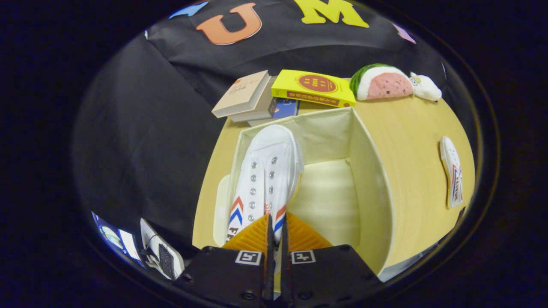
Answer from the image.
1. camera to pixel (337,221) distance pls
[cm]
24.0 cm
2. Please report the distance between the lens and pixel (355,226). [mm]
218 mm
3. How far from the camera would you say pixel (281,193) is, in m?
0.127 m
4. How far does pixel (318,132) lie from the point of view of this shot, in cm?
22.5 cm
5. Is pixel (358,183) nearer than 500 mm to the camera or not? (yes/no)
yes
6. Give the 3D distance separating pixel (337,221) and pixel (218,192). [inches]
13.5 in
